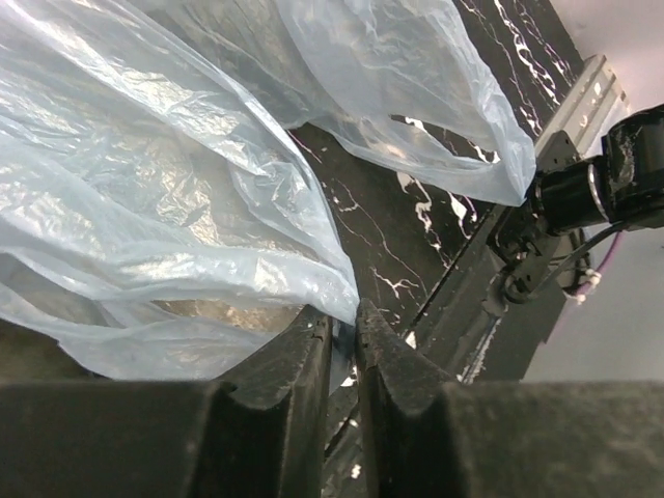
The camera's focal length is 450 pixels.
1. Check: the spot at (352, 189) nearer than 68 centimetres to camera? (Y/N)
Y
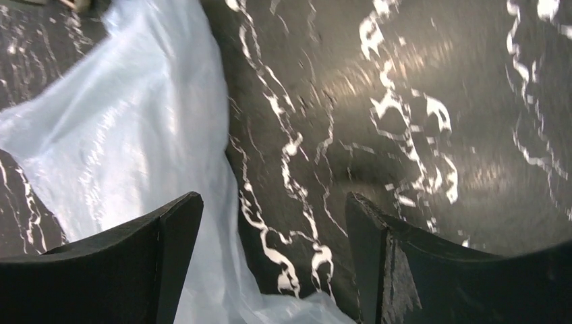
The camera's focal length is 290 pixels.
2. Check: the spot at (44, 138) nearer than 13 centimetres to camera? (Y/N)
N
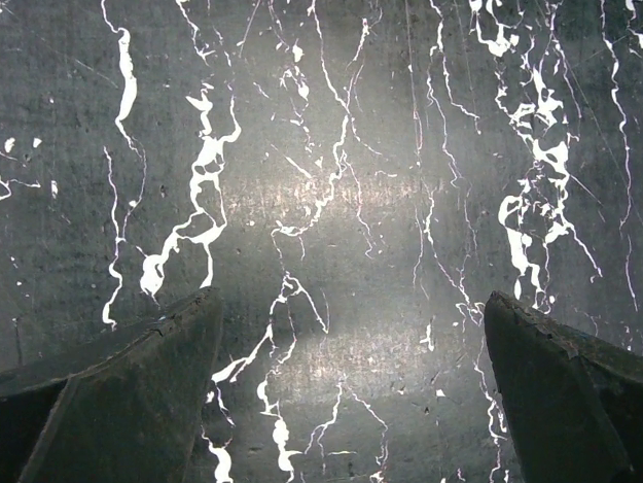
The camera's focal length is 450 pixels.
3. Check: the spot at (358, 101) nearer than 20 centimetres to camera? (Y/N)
N
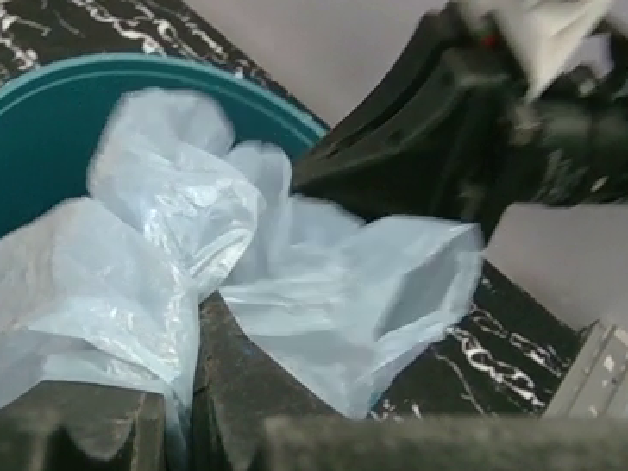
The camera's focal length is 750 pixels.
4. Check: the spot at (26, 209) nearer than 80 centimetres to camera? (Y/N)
Y
